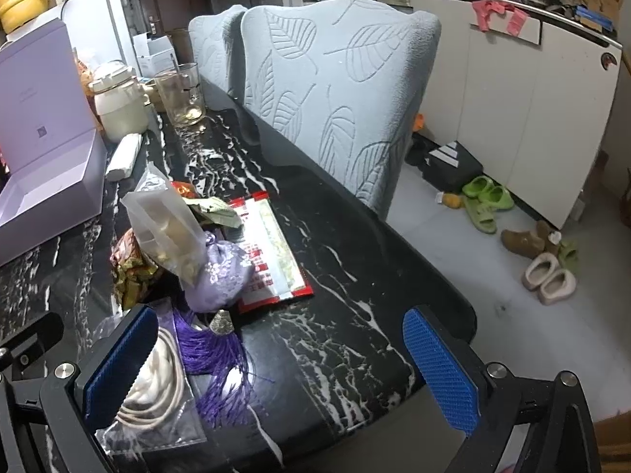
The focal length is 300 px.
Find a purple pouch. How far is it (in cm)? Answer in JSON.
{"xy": [229, 269], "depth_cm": 21.0}
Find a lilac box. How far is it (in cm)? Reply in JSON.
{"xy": [51, 146], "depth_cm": 43.6}
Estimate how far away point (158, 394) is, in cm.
16.8
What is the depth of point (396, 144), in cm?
30.6
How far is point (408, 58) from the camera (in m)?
0.238
